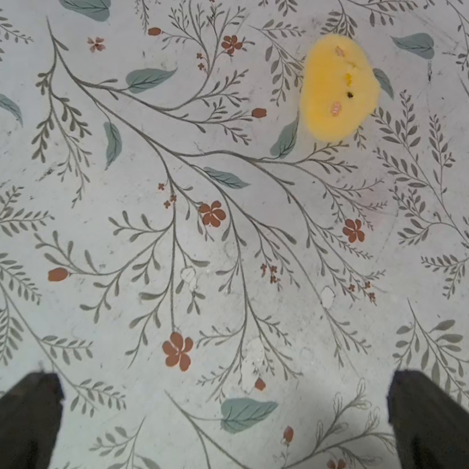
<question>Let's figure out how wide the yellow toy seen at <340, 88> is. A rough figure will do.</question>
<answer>0.05 meters</answer>
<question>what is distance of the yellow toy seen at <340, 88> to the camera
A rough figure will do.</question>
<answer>0.22 meters</answer>
